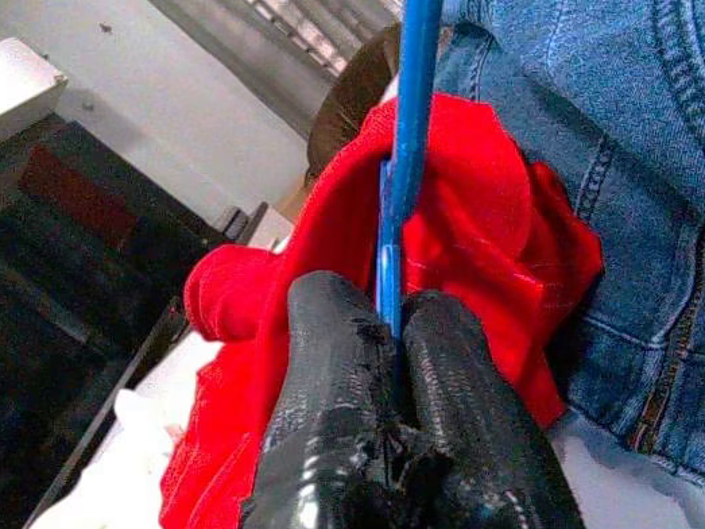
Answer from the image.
### The spot at pixel <413, 446> and the spot at pixel <401, 189>: how much farther off is the second one? Report lengths in millimeters. Digits only.
25

### What's the distance from my viewpoint to the spot at pixel <704, 3>? Report lengths in millimeters. Digits only.
133

### Tell me how far into the scene the spot at pixel <676, 463> sits, measured from the camera. Report lengths in millimeters. Digits only.
156

